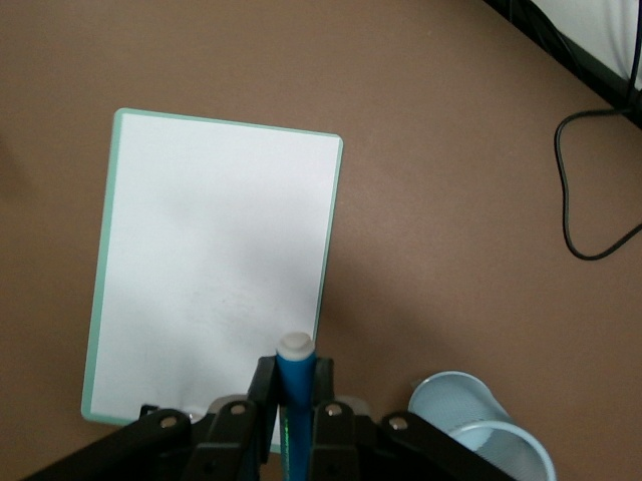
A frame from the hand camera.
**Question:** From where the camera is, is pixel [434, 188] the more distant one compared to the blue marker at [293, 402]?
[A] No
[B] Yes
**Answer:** [B]

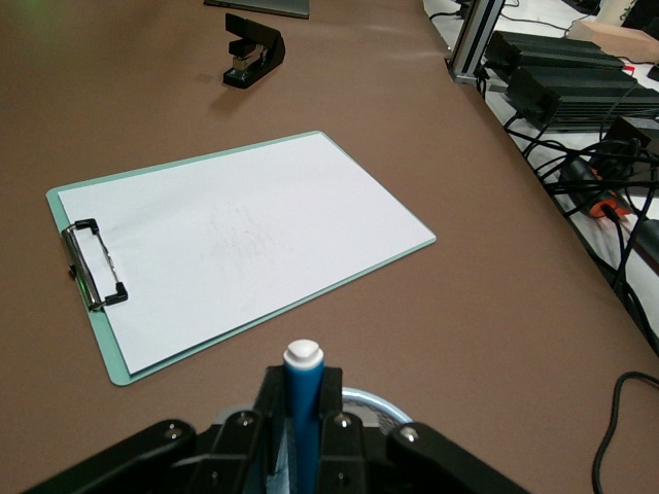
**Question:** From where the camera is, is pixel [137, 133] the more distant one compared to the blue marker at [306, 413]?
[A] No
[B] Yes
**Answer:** [B]

